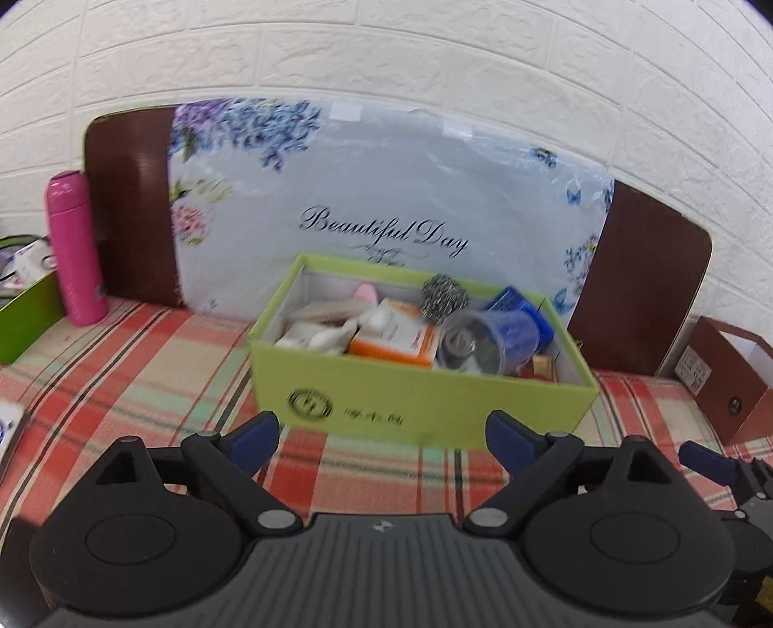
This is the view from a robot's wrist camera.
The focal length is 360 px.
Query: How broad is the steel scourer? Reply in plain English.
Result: To fit around the steel scourer, the fingers should spread 0.047 m.
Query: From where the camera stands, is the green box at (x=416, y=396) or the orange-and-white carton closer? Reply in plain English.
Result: Checking the green box at (x=416, y=396) against the orange-and-white carton, the one with less depth is the green box.
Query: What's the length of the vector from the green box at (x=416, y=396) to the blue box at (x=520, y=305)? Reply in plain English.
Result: The straight-line distance between the green box at (x=416, y=396) and the blue box at (x=520, y=305) is 0.148 m.
